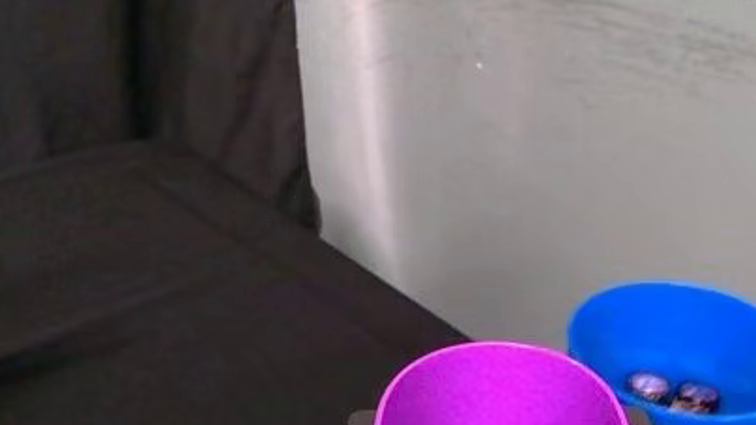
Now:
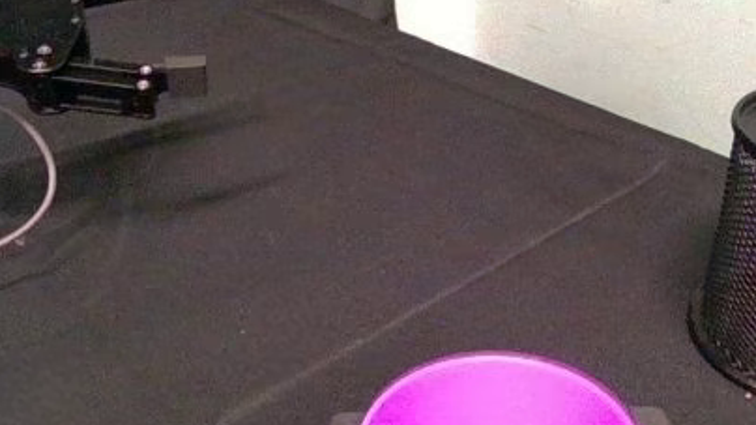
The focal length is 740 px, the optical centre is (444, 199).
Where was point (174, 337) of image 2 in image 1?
out of view
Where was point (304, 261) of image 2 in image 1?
out of view
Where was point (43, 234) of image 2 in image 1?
out of view
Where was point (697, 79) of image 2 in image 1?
[603, 251]
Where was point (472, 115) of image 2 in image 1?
[335, 346]
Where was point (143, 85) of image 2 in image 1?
out of view
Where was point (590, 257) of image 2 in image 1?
out of view
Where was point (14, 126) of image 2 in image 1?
out of view
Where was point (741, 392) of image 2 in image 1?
out of view
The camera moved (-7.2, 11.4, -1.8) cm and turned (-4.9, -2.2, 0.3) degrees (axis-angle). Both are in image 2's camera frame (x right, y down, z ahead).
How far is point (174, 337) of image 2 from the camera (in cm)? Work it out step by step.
Match in image 1: out of view, so can't triangulate
Estimated depth ≈ 31.8 cm
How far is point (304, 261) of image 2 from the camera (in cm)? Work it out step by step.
Match in image 1: out of view, so can't triangulate
Estimated depth ≈ 36.7 cm
